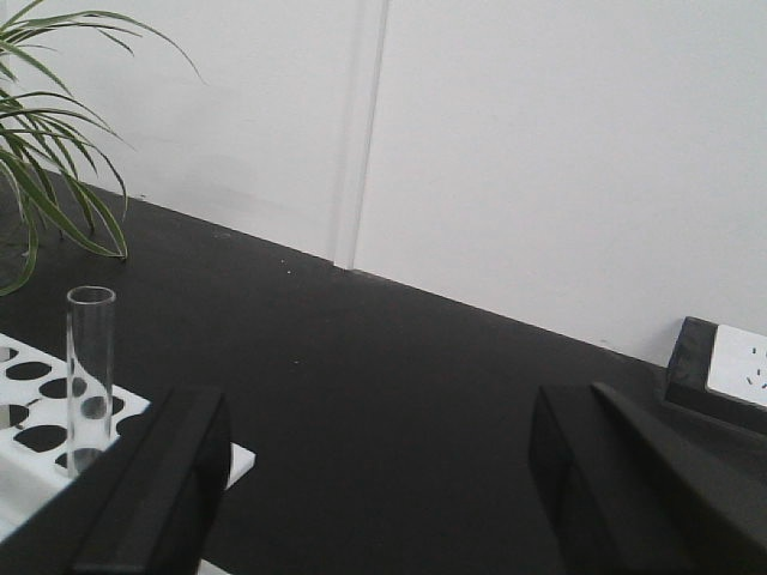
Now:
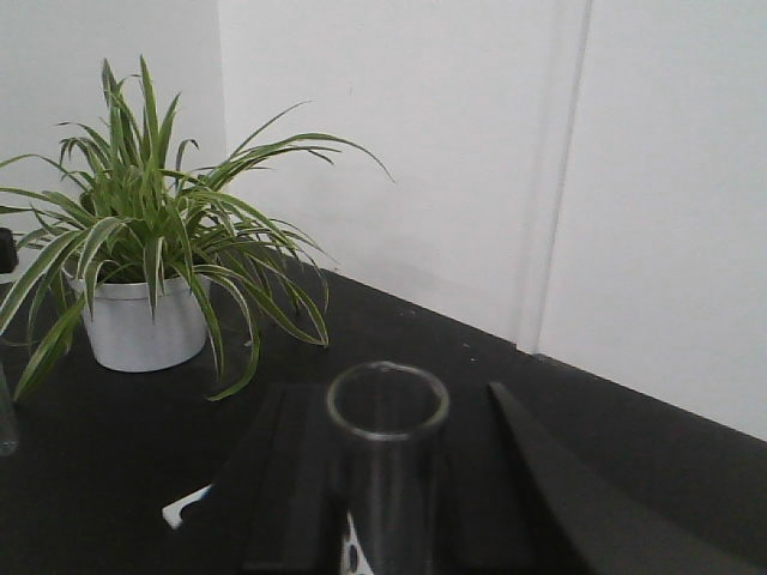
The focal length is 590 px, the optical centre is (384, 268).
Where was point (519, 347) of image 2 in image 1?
[336, 264]
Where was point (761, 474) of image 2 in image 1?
[545, 355]
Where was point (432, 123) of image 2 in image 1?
[248, 29]
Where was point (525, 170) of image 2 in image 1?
[342, 80]
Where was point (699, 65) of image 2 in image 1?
out of view
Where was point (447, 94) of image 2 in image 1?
out of view
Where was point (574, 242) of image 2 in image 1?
[388, 153]
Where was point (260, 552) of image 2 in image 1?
on the gripper
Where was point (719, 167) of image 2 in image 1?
[514, 73]
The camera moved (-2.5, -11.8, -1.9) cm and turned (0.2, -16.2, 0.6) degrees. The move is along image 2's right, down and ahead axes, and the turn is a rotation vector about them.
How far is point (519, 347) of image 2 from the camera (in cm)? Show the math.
Match in image 1: (336, 264)
Lens distortion: small
With the camera's turn undone = (336, 264) rotated by (-0.2, 16.2, -0.6) degrees = (505, 266)
Parallax in y = 266 - 347 = -81 px
Pixels from centre = 266 - 268 = -2 px
Depth = (focal length * move down - pixels from centre * move ahead) / parallax = (590 * (-11.8) - (-2) * (-1.9)) / (-81) = (-6962 - 3.8) / (-81) = -6965.8 / (-81) = 86.0 cm
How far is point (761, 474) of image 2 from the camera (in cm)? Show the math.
Match in image 1: (545, 355)
Lens distortion: small
With the camera's turn undone = (545, 355) rotated by (-0.2, 16.2, -0.6) degrees = (746, 366)
Parallax in y = 366 - 474 = -108 px
Pixels from centre = 366 - 268 = 98 px
Depth = (focal length * move down - pixels from centre * move ahead) / parallax = (590 * (-11.8) - 98 * (-1.9)) / (-108) = (-6962 - (-186.2)) / (-108) = -6775.8 / (-108) = 62.7 cm
